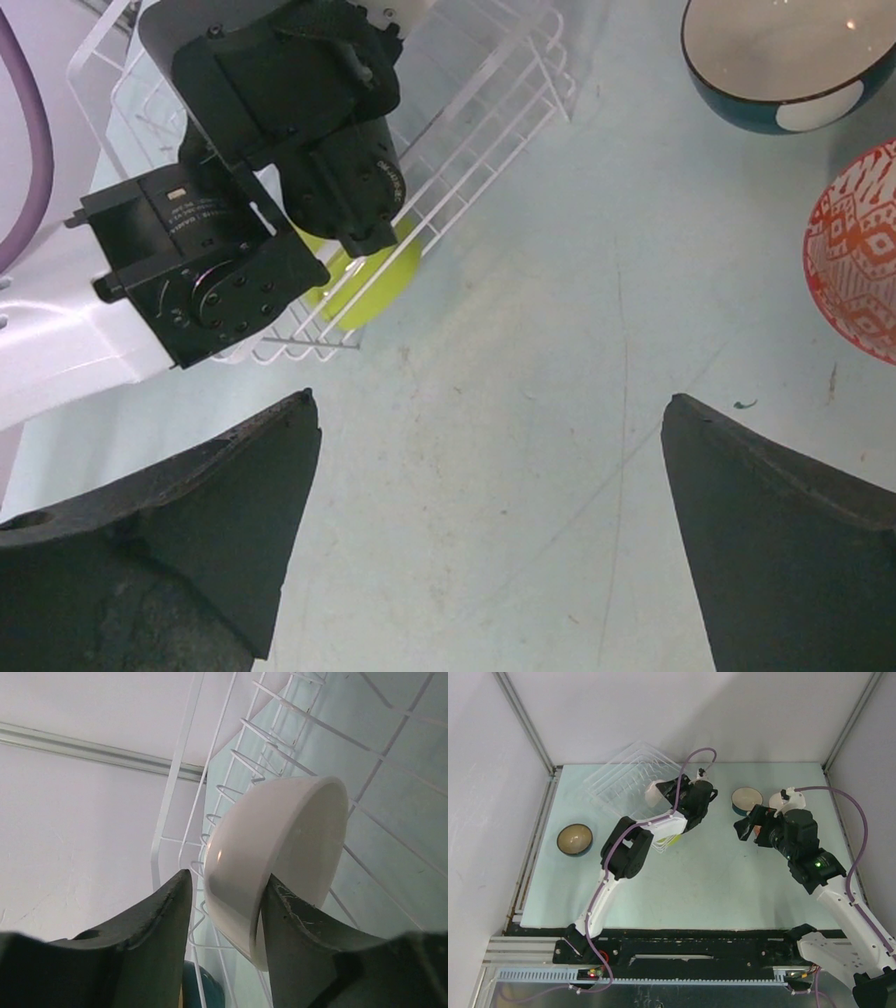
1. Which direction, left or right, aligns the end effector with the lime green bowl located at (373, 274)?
left
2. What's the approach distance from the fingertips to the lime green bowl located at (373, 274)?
approximately 214 mm
